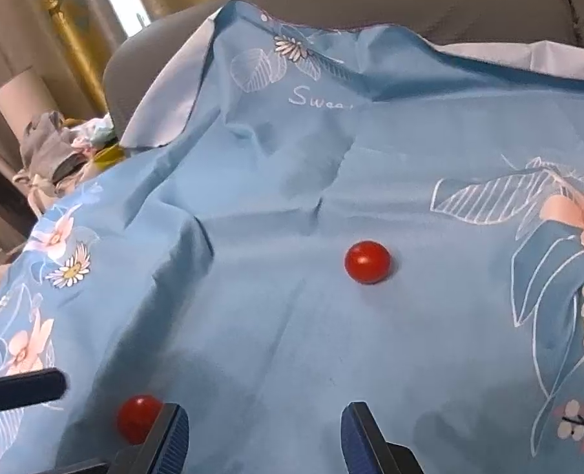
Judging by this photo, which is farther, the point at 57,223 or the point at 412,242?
the point at 57,223

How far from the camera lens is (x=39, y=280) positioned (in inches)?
14.25

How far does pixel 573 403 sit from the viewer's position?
0.434 ft

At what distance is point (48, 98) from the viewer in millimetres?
980

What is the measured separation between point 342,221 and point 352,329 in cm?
8.6

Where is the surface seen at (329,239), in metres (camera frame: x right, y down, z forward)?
(0.027, 0.002, 0.289)

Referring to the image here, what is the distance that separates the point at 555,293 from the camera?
17.7 cm

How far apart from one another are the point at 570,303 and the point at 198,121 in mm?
514

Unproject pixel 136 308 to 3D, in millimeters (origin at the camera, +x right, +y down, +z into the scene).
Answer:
(-106, 47, 255)

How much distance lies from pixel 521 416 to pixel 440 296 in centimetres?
9.1

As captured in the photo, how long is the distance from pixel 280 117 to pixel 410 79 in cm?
17.4

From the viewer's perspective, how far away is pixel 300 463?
171mm

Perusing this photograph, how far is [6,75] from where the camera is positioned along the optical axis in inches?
39.93

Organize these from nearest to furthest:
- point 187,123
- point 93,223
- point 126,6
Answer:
point 93,223, point 187,123, point 126,6

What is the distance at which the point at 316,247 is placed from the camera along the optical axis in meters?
0.292

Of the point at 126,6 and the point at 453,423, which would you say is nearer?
the point at 453,423

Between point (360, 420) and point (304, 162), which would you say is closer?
point (360, 420)

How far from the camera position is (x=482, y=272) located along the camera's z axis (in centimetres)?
23.0

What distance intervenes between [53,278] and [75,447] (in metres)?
0.239

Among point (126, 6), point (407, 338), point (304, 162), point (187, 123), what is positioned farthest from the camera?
point (126, 6)

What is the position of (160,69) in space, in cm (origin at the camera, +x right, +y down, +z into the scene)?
(-20.3, -27.8, 58.0)

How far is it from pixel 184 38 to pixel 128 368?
0.521 meters

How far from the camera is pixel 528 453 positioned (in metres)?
0.139
